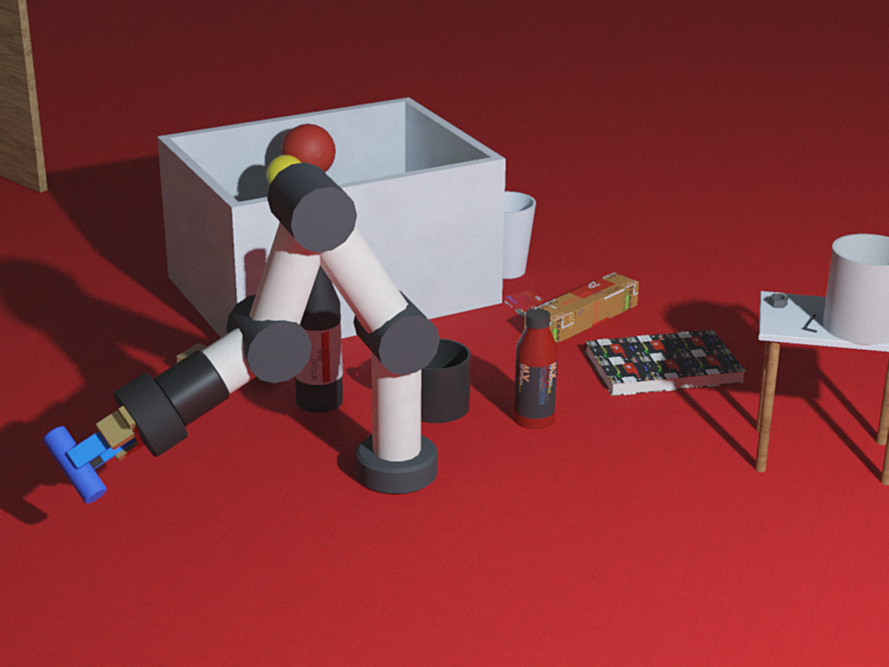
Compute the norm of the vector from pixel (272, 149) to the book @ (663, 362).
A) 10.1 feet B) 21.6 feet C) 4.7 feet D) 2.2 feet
D
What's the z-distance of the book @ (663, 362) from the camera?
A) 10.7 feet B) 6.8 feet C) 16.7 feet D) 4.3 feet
B
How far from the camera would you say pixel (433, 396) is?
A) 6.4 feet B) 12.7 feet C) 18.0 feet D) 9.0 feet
A
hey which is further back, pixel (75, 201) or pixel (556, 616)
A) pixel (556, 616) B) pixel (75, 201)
B
